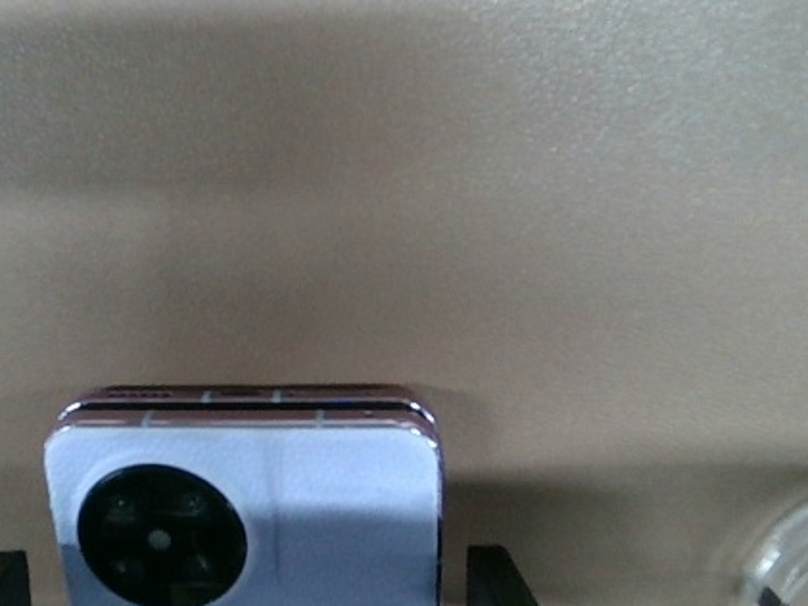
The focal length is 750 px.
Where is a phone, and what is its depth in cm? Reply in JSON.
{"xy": [248, 528], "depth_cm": 13.4}
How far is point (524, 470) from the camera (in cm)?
14.1
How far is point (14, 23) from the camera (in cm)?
12.5
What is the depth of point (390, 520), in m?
0.132
